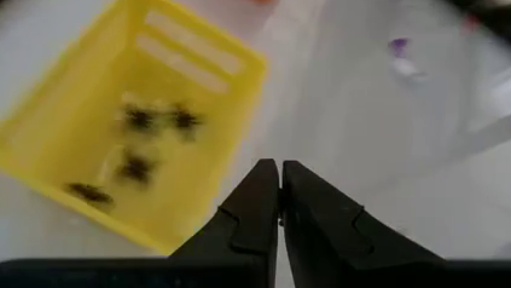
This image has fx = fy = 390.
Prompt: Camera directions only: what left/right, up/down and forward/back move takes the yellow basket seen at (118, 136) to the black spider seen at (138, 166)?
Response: right by 1.4 cm; down by 2.0 cm; back by 0.5 cm

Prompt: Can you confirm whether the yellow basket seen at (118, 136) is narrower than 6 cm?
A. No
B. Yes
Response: A.

